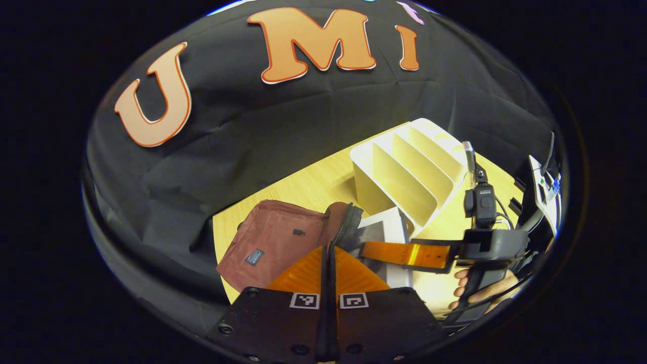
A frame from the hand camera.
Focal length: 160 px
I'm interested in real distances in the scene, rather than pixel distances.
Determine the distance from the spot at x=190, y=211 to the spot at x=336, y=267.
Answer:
approx. 612 mm
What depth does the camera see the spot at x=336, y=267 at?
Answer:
approx. 104 mm
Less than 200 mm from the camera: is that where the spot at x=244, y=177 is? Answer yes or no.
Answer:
no
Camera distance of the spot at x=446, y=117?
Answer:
approx. 855 mm
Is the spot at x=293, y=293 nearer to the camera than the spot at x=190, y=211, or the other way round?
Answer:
the spot at x=293, y=293
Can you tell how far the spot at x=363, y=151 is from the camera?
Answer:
approx. 413 mm
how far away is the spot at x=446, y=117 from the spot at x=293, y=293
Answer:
approx. 1412 mm
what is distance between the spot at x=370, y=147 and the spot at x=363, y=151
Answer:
approx. 26 mm
